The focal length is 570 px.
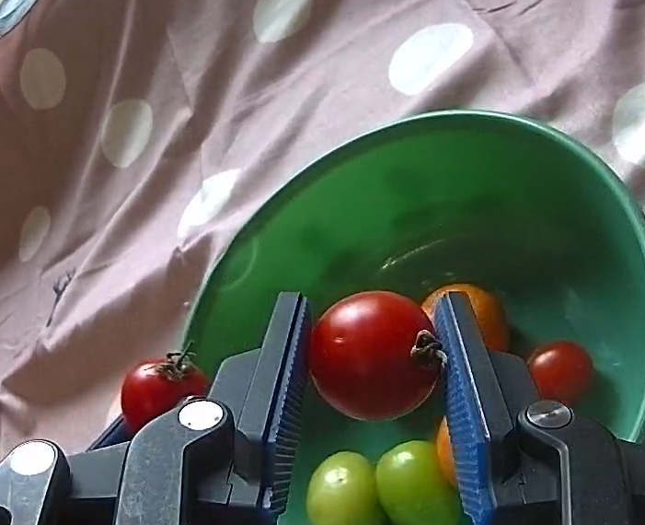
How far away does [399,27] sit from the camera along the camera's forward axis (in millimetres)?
416

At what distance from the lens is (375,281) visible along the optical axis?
30.5cm

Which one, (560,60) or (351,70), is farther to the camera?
(351,70)

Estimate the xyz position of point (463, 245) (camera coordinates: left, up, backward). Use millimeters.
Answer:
(-71, 8, -284)

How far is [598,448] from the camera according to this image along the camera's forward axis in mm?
73

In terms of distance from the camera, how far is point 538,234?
0.836 feet

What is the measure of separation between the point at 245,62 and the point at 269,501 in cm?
47.0

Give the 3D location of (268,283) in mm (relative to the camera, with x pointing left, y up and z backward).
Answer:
(28, -11, -291)

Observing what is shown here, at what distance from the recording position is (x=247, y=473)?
81 millimetres

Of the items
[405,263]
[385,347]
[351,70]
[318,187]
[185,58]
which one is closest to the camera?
[385,347]

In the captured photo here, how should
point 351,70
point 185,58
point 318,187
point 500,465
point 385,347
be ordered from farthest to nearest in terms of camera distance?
point 185,58 → point 351,70 → point 318,187 → point 385,347 → point 500,465

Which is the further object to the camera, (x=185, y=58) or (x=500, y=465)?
(x=185, y=58)

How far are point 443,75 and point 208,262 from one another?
0.647ft

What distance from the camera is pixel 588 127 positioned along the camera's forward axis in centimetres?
27.7

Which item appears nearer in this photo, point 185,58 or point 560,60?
point 560,60

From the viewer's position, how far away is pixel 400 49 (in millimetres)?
400

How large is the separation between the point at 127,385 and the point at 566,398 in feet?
0.528

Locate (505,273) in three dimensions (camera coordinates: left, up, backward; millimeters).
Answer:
(-88, -7, -265)

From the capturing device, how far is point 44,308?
52.5 cm

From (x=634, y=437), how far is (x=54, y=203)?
0.628 metres

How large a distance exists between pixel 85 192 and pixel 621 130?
19.47 inches

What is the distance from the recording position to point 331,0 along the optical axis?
461mm

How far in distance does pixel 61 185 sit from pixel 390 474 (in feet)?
1.744
